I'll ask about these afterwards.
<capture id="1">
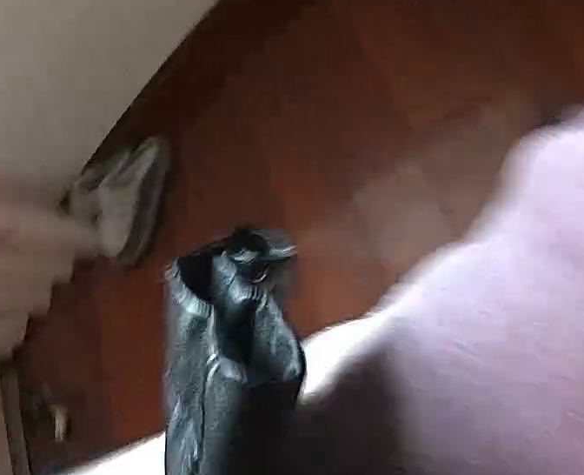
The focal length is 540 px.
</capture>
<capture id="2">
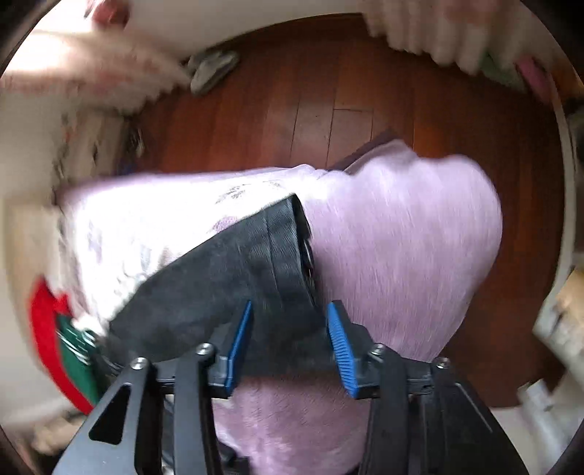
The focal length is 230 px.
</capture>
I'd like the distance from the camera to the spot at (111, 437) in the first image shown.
roughly 103.2 cm

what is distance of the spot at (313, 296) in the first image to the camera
roughly 76.1 cm

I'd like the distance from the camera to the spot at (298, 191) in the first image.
roughly 81.1 cm

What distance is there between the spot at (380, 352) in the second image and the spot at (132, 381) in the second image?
roughly 8.5 cm

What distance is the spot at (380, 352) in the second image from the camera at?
roughly 6.9 cm

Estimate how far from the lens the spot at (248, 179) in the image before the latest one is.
roughly 88.6 cm

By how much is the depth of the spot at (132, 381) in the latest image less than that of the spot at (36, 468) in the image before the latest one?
121.5 cm

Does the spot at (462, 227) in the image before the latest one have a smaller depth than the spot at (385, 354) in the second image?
no

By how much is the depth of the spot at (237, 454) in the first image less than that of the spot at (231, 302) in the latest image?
6.7 cm

